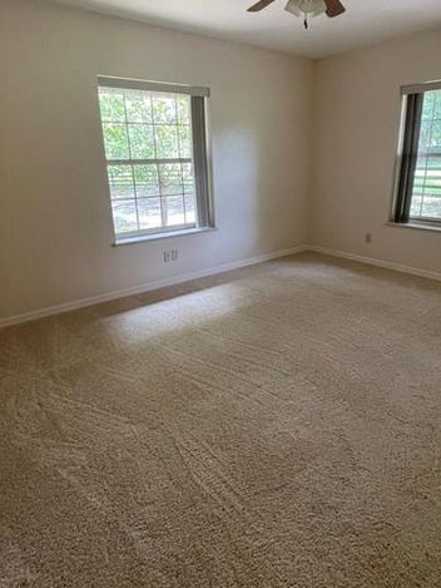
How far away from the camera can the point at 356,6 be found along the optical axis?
270 cm

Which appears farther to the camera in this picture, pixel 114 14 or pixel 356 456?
pixel 114 14

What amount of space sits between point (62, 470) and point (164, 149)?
9.77 ft

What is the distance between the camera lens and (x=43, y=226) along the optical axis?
3128 mm

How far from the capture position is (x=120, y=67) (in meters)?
3.12

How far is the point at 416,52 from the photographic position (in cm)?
342

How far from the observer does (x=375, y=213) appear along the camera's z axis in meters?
4.23

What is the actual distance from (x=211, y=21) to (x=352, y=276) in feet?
9.40

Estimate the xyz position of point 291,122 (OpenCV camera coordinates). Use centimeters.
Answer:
(90, -218, 442)

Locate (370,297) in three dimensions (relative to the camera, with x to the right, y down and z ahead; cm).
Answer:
(144, 2, 342)

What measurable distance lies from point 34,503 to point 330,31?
4.18 metres

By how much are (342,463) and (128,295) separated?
8.66 feet

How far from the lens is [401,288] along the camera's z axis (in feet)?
11.8

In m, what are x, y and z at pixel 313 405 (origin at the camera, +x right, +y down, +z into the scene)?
(0.52, 0.60, 2.05)

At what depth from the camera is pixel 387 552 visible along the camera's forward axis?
1.32 metres

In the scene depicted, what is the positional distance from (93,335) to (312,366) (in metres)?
1.69

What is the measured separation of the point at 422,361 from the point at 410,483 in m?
1.05

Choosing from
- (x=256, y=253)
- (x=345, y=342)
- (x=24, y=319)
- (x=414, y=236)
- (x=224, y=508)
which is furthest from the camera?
(x=256, y=253)

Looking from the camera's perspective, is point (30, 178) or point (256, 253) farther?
point (256, 253)

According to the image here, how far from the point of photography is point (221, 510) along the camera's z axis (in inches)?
59.1

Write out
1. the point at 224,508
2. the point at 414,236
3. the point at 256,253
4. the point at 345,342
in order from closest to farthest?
the point at 224,508 → the point at 345,342 → the point at 414,236 → the point at 256,253

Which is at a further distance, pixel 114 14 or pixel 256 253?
pixel 256 253

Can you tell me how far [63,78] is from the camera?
291cm
